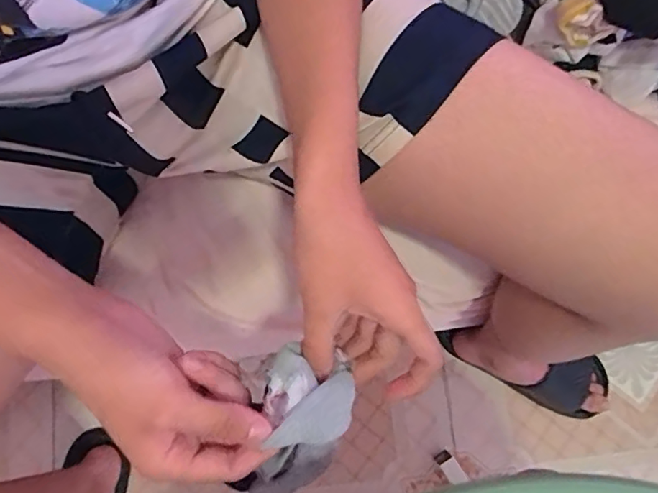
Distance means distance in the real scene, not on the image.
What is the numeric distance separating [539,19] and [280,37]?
275 millimetres

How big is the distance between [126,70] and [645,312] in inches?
14.69

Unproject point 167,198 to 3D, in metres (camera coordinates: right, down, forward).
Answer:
(-0.151, -0.045, 0.474)

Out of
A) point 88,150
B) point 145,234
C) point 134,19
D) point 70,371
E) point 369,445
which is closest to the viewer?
point 70,371

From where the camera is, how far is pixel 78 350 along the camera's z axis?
10.87 inches

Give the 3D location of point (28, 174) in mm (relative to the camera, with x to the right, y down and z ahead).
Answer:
(-222, -53, 376)

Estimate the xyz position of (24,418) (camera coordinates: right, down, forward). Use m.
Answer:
(-0.466, 0.263, 0.778)

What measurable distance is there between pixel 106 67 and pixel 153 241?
0.577ft

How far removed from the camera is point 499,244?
0.361m

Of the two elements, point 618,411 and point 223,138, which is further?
point 618,411

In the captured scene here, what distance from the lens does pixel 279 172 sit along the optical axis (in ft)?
1.406

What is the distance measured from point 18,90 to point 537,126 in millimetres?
334

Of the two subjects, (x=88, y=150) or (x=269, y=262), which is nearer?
(x=88, y=150)

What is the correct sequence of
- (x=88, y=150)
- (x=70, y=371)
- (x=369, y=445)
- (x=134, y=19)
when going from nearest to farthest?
(x=70, y=371) → (x=134, y=19) → (x=88, y=150) → (x=369, y=445)

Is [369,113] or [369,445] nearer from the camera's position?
[369,113]

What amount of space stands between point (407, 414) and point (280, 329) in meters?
0.388

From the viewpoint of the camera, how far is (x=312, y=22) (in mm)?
314

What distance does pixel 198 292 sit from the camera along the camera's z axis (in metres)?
0.470

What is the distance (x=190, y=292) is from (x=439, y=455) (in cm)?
50.9

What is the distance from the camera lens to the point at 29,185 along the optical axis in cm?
37.6

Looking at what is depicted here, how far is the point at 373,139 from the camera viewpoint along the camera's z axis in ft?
1.161

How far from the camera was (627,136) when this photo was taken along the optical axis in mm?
309

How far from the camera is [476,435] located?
2.600 feet
